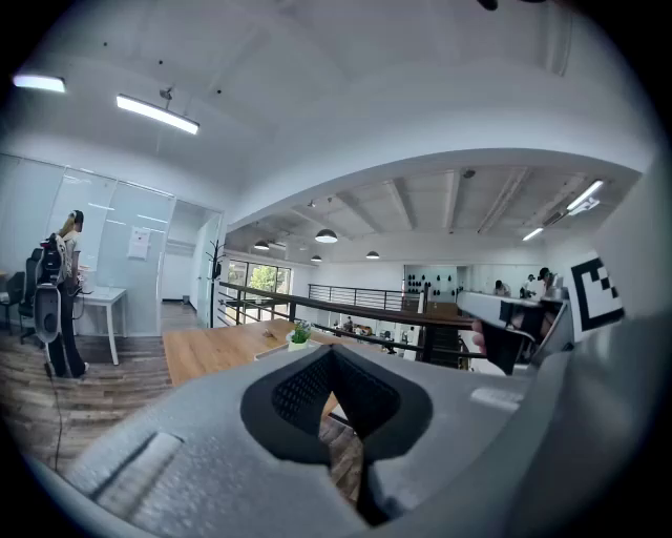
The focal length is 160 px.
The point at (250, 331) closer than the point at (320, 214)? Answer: Yes
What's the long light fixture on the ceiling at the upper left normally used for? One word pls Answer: Lighting
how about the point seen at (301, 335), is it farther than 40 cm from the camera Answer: Yes
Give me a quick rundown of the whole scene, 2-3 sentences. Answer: Fisheye view of a bright indoor workspace on an upper level, with a dark railing overlooking a lower area. There's a wooden table with a small green potted plant just beyond the gripper, and a person standing near a white table and glass panels on the left. More people are visible on the right, and a black-and-white marker sits near the right edge.
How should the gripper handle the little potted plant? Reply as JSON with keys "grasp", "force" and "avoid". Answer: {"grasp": "around the sides of the pot", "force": "gentle", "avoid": "squeezing the leaves or tipping the pot"}
